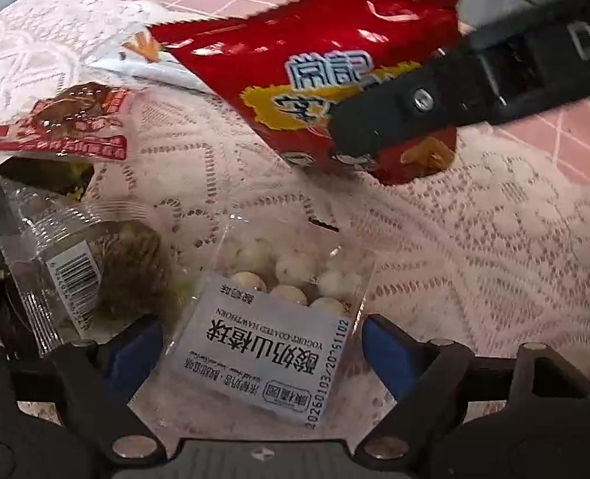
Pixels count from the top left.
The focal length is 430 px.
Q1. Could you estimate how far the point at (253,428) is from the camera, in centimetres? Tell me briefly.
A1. The estimated depth of the point at (253,428) from the camera is 13.5 centimetres.

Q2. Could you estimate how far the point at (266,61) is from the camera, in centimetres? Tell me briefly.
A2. The estimated depth of the point at (266,61) from the camera is 10.4 centimetres.

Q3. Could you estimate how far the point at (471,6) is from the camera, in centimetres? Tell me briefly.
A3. The estimated depth of the point at (471,6) from the camera is 128.8 centimetres.

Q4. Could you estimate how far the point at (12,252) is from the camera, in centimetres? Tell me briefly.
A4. The estimated depth of the point at (12,252) from the camera is 11.2 centimetres.

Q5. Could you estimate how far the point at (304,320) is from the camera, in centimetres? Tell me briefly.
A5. The estimated depth of the point at (304,320) from the camera is 14.6 centimetres.

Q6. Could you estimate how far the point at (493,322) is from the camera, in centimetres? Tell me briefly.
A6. The estimated depth of the point at (493,322) from the camera is 16.2 centimetres.

